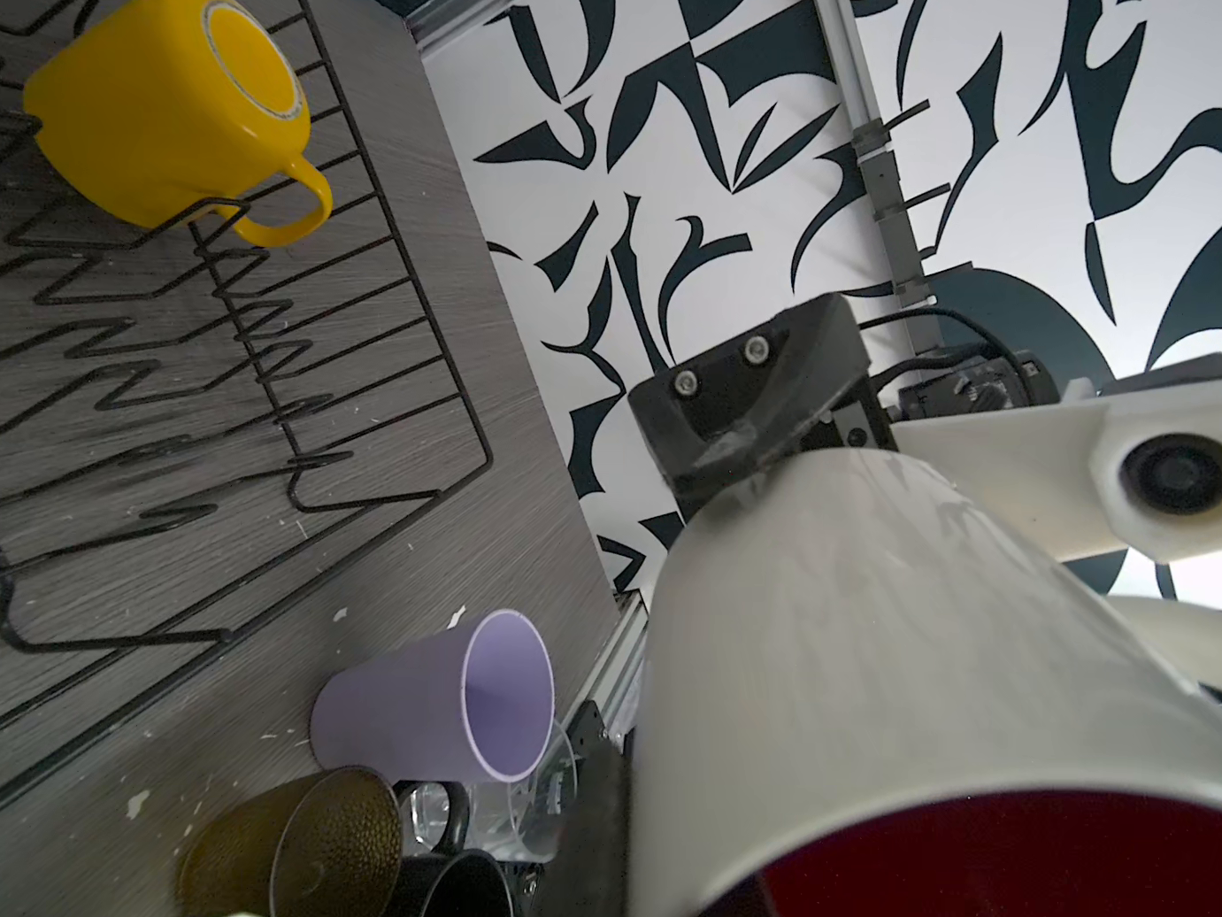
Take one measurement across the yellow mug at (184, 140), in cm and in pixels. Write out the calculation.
Real span ≈ 11.6 cm
Endpoints: (94, 203), (289, 67)
Apparent span = √((289 − 94)² + (203 − 67)²) = 238 px
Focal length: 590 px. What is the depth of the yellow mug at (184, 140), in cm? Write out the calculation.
Distance from the camera = focal length × real span / apparent span = 590 × 11.6 / 238 = 28.8 cm
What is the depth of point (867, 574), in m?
0.080
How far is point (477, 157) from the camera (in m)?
0.768
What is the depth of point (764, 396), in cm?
11.9
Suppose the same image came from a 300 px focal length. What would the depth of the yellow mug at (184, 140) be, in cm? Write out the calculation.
Distance from the camera = focal length × real span / apparent span = 300 × 11.6 / 238 = 14.6 cm
